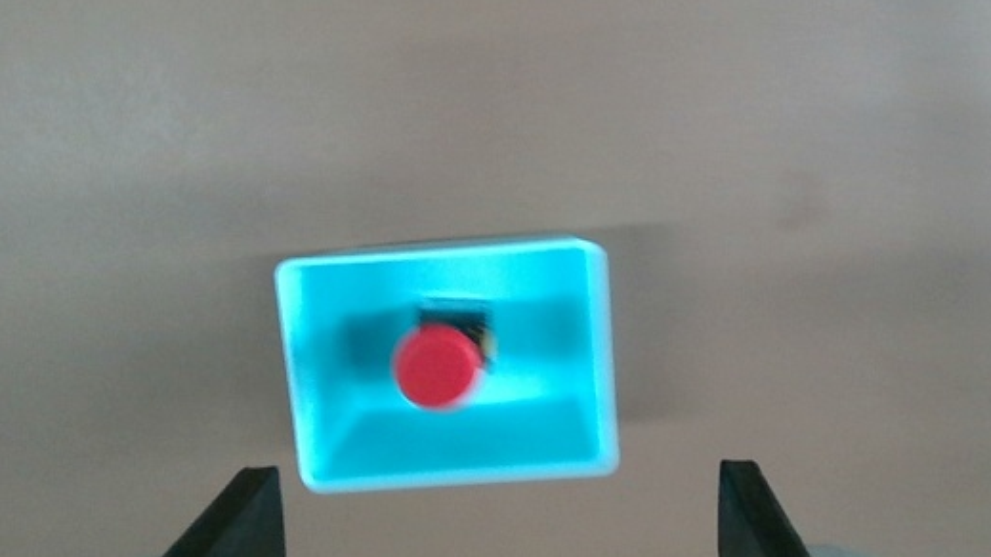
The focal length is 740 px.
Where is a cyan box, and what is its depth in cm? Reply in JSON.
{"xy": [539, 418], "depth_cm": 38.8}
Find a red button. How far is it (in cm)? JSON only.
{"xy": [438, 361], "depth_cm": 32.2}
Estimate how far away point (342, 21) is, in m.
0.380
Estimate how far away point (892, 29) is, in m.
0.381
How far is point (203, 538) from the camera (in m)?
0.121
